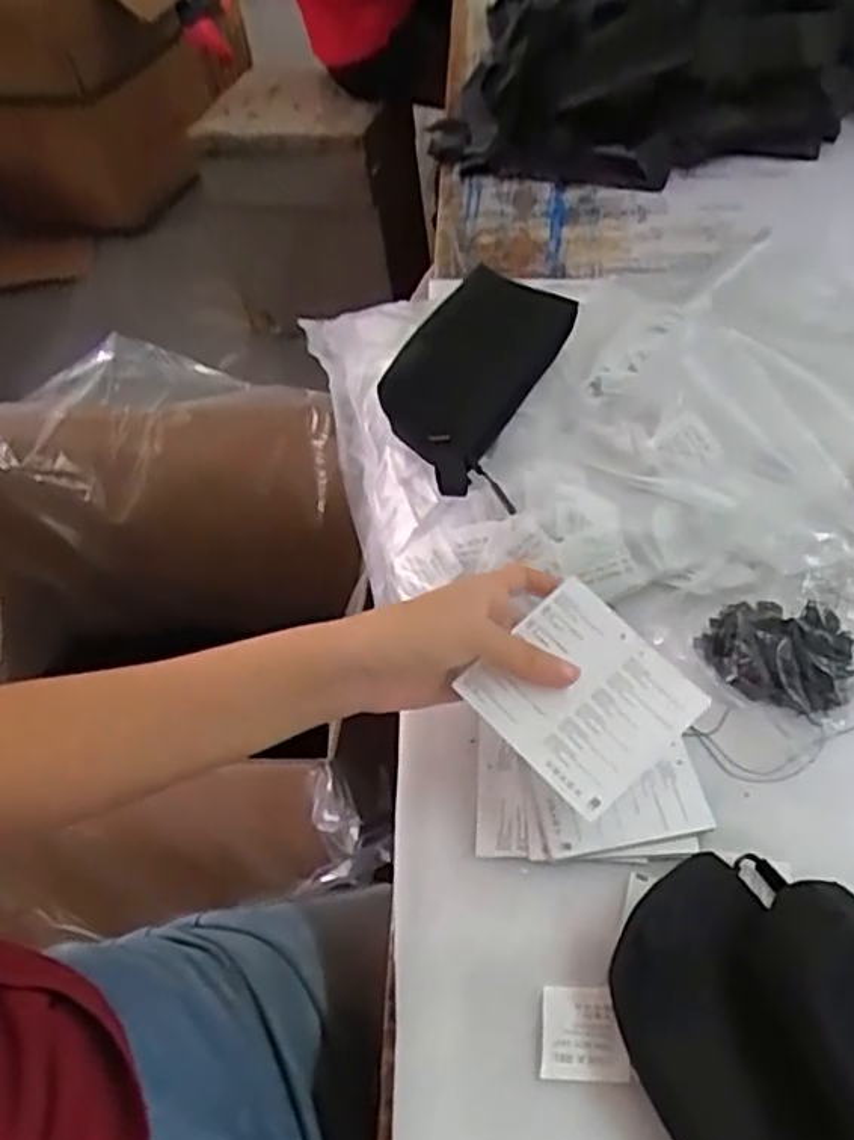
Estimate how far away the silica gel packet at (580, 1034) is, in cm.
39.5
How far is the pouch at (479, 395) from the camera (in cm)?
58.8
